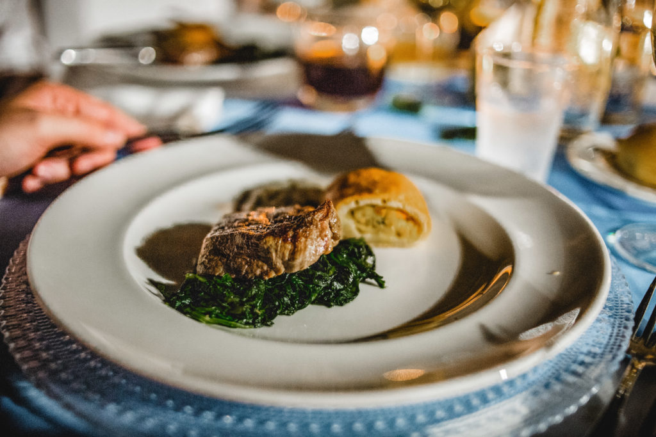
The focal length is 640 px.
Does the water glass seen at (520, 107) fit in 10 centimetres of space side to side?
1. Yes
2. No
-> 1
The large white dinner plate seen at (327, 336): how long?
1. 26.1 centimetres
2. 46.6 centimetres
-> 1
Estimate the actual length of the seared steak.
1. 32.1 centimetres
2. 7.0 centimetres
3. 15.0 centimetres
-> 2
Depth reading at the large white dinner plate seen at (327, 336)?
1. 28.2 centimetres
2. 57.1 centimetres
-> 1
